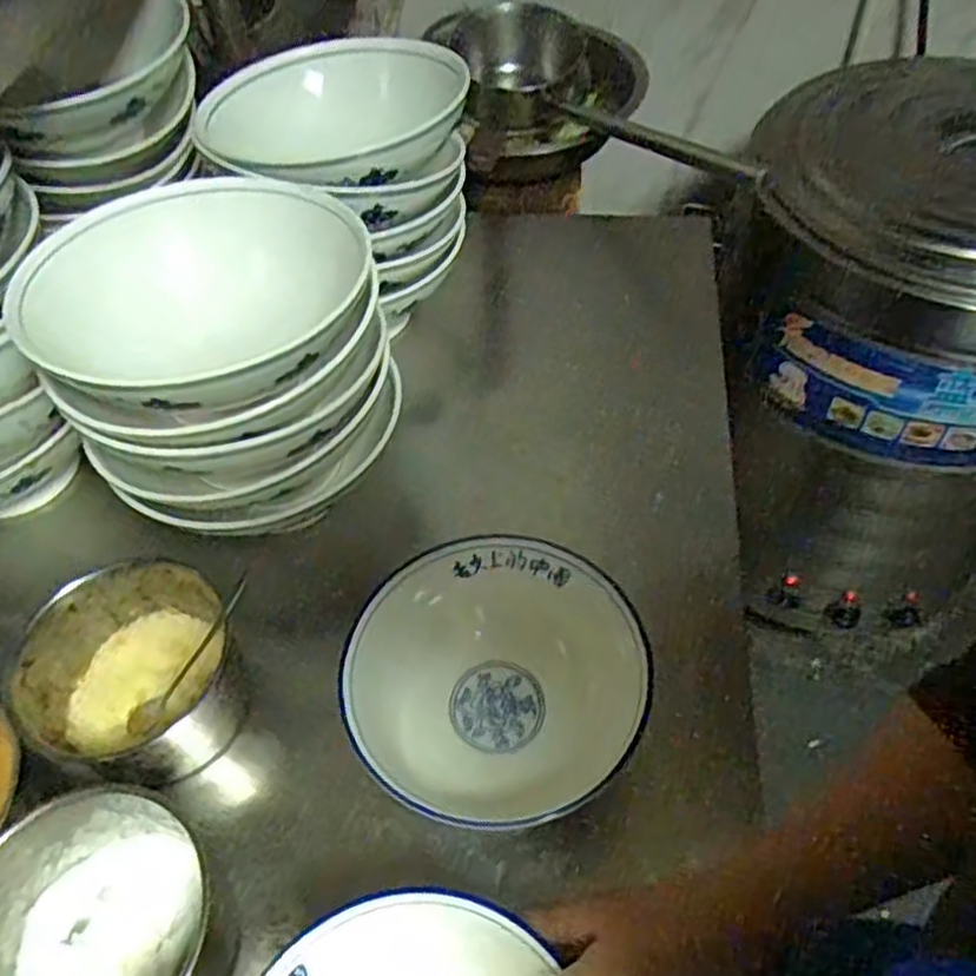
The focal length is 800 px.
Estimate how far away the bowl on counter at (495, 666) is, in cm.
56.2
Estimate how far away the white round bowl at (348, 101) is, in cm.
73.1
